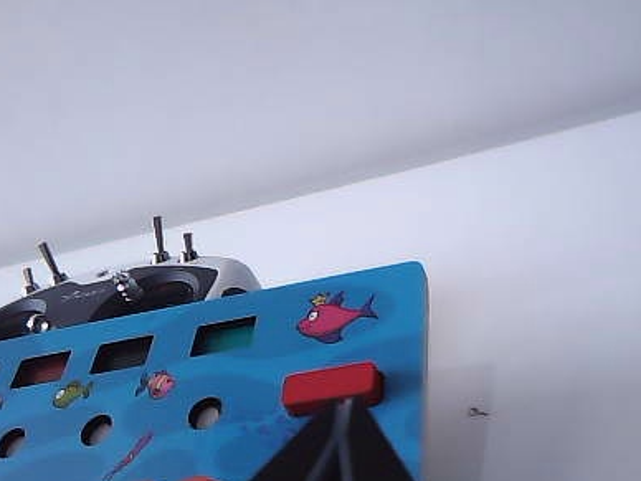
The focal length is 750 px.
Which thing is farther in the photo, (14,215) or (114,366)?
(14,215)

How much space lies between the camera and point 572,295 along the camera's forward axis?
0.35 meters

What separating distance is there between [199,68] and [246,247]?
143 millimetres

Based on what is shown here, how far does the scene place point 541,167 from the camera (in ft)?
1.63

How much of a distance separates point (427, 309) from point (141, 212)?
451 mm

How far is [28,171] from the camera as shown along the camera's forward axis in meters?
0.66

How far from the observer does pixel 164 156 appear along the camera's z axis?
2.075 ft

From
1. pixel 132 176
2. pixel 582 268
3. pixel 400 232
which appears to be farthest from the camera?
pixel 132 176

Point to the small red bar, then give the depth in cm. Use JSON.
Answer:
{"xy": [332, 384], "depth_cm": 24.3}

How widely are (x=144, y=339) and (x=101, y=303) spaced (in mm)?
75

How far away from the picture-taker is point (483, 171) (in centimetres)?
52.4

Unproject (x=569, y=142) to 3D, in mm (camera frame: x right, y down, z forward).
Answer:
(173, -68, 515)

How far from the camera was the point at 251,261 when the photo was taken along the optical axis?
518 millimetres

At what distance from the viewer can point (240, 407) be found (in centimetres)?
26.2

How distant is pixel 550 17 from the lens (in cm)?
51.7

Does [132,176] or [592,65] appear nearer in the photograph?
[592,65]

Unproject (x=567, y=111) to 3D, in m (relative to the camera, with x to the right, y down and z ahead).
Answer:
(0.183, -0.096, 0.552)

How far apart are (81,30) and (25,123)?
0.10m
